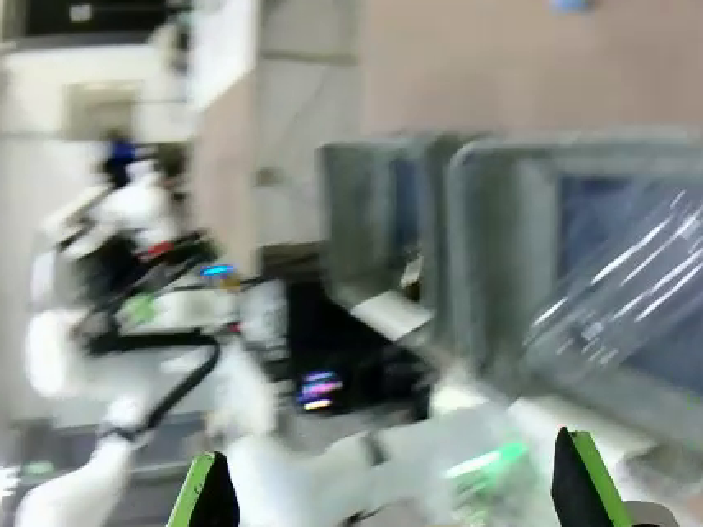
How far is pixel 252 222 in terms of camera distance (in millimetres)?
1538

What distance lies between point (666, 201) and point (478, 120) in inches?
10.30

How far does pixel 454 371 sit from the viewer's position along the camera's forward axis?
0.503m

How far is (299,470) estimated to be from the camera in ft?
2.144

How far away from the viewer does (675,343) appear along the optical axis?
14.39 inches

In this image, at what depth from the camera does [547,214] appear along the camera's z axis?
459 millimetres

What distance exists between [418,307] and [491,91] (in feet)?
0.775

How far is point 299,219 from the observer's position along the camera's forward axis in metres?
1.602

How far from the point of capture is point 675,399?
1.195 ft

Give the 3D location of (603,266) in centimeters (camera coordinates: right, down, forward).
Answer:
(18.5, 0.0, 41.6)

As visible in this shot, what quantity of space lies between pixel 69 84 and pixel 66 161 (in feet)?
1.919

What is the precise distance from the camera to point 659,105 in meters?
0.380

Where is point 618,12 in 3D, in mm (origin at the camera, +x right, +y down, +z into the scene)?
(202, -197, 403)

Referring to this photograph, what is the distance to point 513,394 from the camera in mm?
437

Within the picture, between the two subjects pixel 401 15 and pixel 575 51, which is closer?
pixel 575 51

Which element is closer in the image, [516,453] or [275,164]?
[516,453]

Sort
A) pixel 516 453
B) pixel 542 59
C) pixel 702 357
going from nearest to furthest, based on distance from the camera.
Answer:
pixel 702 357 → pixel 542 59 → pixel 516 453

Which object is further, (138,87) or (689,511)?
(138,87)

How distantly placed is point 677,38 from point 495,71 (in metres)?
0.221

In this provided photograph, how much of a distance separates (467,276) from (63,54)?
445.5cm

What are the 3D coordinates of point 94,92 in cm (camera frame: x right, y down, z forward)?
(-188.1, -128.9, 403.7)

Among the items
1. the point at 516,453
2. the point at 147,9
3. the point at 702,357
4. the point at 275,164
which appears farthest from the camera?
the point at 147,9

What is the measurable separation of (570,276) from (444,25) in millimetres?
334
